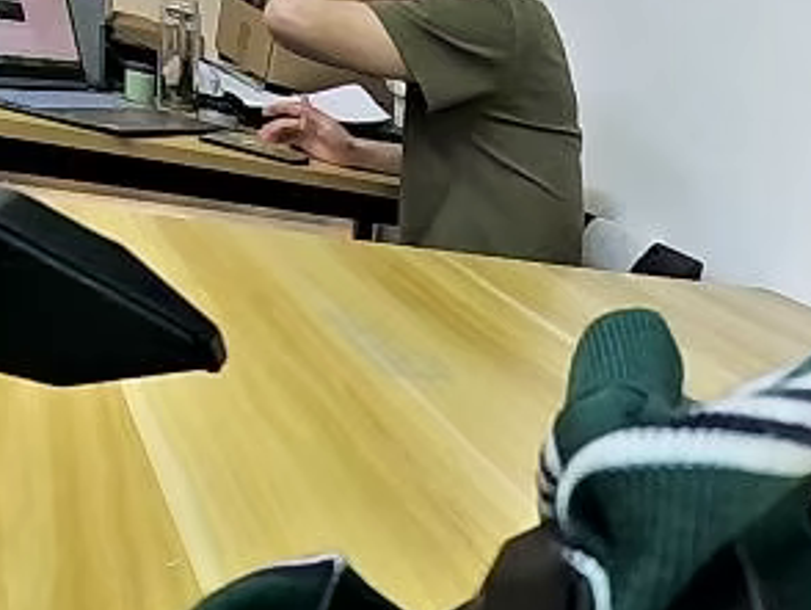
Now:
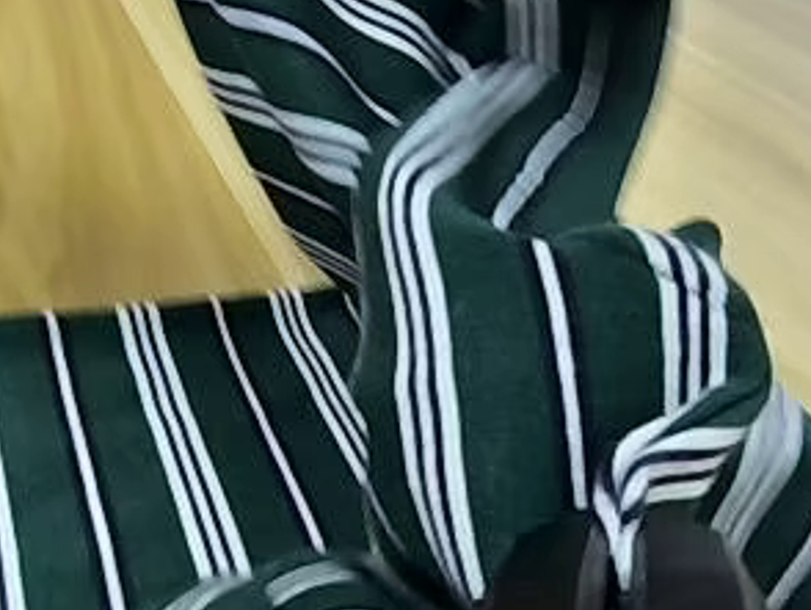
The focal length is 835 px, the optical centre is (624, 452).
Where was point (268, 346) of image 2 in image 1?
out of view
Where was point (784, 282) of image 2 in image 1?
out of view
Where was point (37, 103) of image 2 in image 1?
[33, 529]
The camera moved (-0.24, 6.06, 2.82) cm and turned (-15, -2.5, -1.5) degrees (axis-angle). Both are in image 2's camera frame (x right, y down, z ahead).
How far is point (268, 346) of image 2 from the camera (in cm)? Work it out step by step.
Same point in image 1: out of view, so can't triangulate
Estimated depth ≈ 21.6 cm
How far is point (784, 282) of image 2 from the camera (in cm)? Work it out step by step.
Same point in image 1: out of view, so can't triangulate
Estimated depth ≈ 32.4 cm
